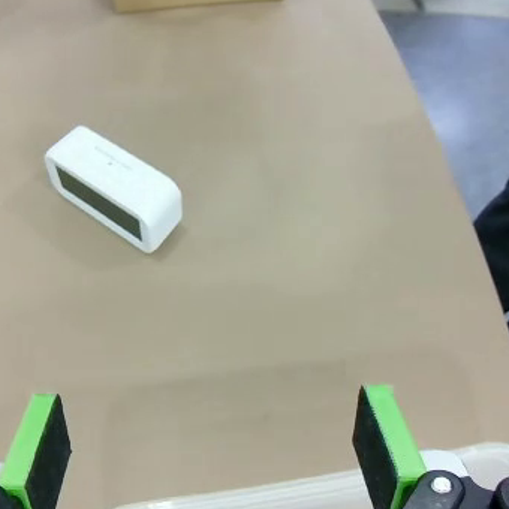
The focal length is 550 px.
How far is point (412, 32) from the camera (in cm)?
202.0
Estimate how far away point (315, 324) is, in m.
0.497
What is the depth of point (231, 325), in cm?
49.7
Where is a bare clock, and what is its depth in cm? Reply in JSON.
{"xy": [114, 189], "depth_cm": 48.2}
